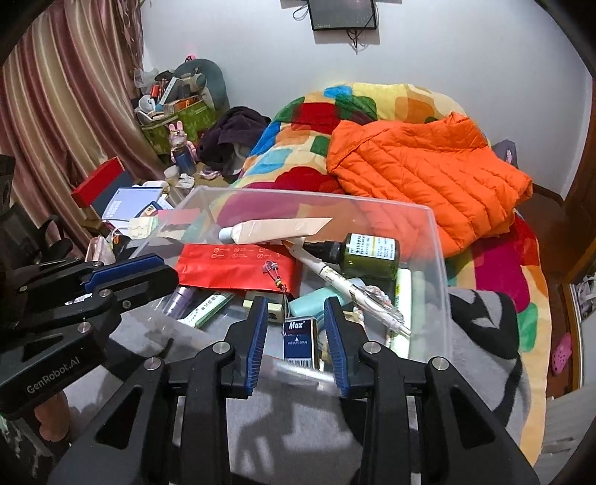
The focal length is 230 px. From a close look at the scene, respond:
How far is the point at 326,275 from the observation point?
0.193 meters

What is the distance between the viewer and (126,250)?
0.293 m

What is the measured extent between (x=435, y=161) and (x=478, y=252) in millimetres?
199

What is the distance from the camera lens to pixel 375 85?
24.28 inches

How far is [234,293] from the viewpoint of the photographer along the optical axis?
0.206m

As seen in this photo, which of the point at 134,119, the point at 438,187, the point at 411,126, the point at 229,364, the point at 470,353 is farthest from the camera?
the point at 134,119

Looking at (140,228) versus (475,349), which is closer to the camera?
(475,349)

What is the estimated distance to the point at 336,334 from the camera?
0.289 ft

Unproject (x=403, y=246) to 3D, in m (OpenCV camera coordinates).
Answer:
(0.111, -0.001, 0.213)

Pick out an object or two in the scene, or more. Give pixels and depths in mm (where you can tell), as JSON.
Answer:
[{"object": "white cap", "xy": [226, 235], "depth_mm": 263}, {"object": "clear plastic storage box", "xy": [439, 269]}, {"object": "red foil pouch", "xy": [234, 267], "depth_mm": 213}, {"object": "dark green glass bottle", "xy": [368, 254]}, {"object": "white pen", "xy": [353, 289], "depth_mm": 181}]

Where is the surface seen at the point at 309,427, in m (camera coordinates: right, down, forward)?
(0.012, 0.133, 0.133)

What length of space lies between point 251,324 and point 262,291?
4.06 inches

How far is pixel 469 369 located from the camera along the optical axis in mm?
130

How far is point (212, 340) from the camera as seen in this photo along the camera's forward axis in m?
0.117

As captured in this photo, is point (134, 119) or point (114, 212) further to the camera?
point (134, 119)

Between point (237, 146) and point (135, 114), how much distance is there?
138.1 centimetres

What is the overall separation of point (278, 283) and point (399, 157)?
1.210 ft

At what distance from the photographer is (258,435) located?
130 mm
